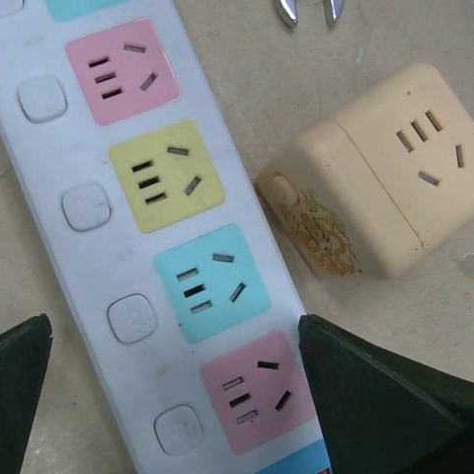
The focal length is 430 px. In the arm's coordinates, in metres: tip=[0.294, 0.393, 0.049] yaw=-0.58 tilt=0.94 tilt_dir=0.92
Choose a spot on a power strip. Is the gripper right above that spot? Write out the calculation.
Power strip: at (149, 227)
Going straight down, the gripper lands at: (174, 318)
Offset right in the picture ≈ -0.009 m
Offset up in the picture ≈ 0.032 m
Picture right, in the arm's axes = (cos(yaw), sin(yaw)) = (cos(-0.58), sin(-0.58)) = (0.836, -0.548)
Picture up, in the arm's axes = (-sin(yaw), cos(yaw)) = (0.548, 0.836)
Move = offset right × picture right + offset up × picture up = -0.009 × (0.836, -0.548) + 0.032 × (0.548, 0.836) = (0.010, 0.032) m
Goal = tip + move = (0.294, 0.393) + (0.010, 0.032) = (0.304, 0.425) m
Distance to move = √(0.010² + 0.032²) = 0.034 m
Lined up (within 0.02 m)? 0.034 ≥ 0.02, so no
